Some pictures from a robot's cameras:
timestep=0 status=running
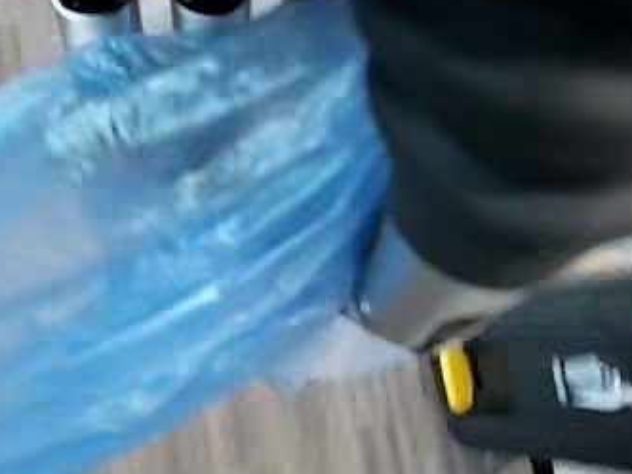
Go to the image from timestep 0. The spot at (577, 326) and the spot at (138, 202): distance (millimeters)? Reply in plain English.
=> About 967 millimeters apart.
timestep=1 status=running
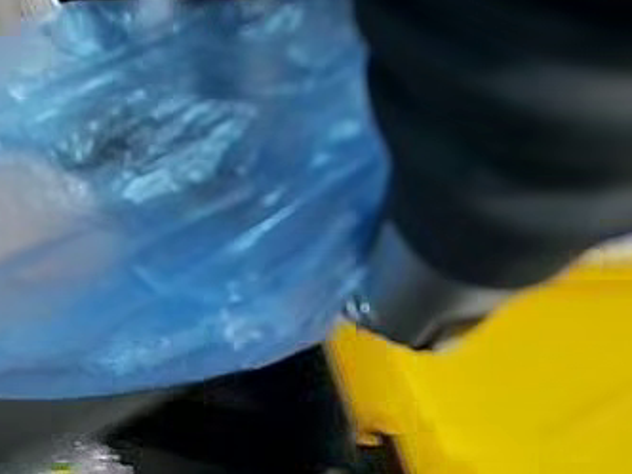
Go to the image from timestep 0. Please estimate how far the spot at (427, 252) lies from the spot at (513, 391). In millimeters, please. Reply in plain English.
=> About 1050 millimeters.
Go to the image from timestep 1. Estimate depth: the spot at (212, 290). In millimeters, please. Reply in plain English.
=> Close to 98 millimeters.
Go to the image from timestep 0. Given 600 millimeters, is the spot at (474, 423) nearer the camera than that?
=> nope
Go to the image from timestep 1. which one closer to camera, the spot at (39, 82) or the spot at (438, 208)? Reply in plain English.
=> Looks like the spot at (438, 208).
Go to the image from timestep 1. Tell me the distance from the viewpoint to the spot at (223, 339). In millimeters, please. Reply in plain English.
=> 99 millimeters.
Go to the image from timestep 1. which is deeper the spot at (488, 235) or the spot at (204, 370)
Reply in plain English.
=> It would be the spot at (204, 370).
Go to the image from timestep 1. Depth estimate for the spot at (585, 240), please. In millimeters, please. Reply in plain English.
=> Approximately 69 millimeters.
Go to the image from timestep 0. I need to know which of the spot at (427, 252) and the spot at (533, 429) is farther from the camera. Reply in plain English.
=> I think the spot at (533, 429).
